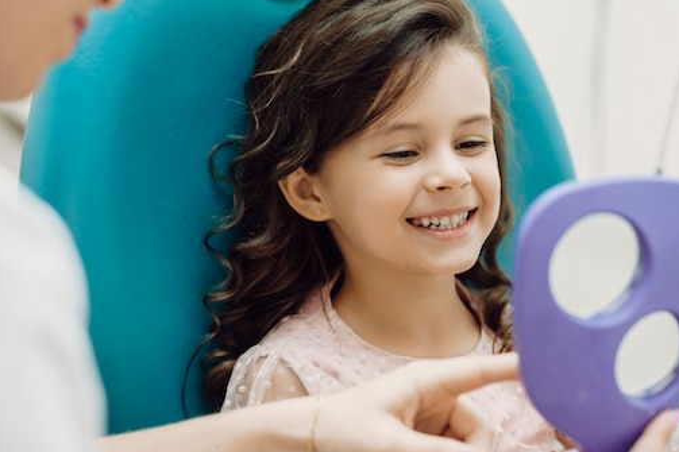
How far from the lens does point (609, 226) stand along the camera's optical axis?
1.46 m

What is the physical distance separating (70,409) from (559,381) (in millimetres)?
272

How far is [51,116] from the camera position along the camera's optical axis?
0.83 metres

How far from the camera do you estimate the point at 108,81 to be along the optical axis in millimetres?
833

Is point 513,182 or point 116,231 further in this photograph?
point 513,182

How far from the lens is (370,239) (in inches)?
34.2

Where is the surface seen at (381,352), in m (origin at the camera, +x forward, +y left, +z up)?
(0.93, -0.04, -0.12)

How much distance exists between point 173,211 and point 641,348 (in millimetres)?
991

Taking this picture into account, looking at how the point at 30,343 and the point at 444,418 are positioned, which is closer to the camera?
the point at 30,343

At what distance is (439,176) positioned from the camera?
82 cm

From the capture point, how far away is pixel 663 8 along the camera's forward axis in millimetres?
1667

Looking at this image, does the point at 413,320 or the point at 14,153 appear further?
the point at 14,153

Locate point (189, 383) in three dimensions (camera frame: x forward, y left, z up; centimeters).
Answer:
(89, 14, -15)

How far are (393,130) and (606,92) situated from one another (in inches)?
43.5

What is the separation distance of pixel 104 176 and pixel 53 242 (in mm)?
451

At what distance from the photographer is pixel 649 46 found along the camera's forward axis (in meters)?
1.72

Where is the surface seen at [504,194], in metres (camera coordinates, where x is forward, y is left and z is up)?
(1.02, -0.18, 0.03)

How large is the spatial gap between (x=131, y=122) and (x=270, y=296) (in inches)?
8.9

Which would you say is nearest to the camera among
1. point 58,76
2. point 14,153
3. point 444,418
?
point 444,418

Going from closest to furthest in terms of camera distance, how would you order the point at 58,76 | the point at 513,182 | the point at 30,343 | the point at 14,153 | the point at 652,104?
the point at 30,343, the point at 58,76, the point at 513,182, the point at 652,104, the point at 14,153

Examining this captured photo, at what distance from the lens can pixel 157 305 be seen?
0.86 m

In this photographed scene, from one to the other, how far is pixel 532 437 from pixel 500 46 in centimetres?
40

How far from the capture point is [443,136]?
0.84 metres
